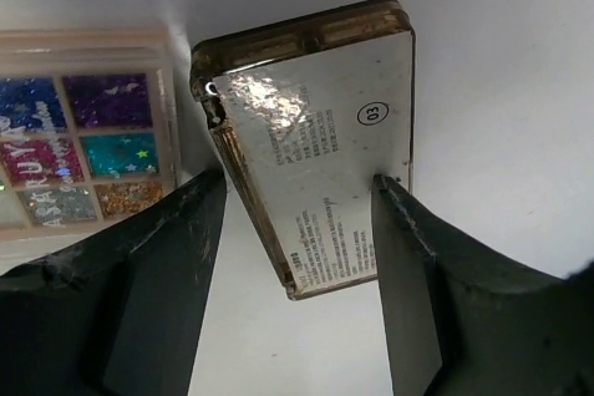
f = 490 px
Question: Asked which side of the brown-gold palette at x=319, y=137 the multicolour palette at x=33, y=142 is on, which answer would be a lie, left or right?
Answer: right

Question: If the brown-gold palette at x=319, y=137 were turned to face away from the multicolour palette at x=33, y=142, which way would it face in the image, left or right?
Answer: right

